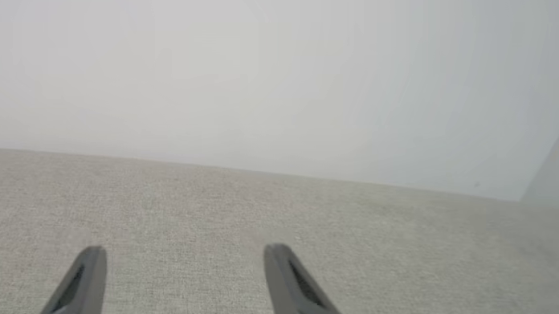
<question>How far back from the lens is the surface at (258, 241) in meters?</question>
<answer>0.340</answer>
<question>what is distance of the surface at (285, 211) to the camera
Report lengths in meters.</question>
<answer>0.404</answer>
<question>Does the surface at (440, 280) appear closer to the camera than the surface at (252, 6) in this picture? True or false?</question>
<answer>true</answer>
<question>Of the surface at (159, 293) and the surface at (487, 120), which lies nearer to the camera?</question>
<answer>surface at (159, 293)</answer>
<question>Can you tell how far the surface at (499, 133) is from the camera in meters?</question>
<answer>0.808</answer>
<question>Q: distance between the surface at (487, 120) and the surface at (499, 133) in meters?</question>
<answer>0.043</answer>
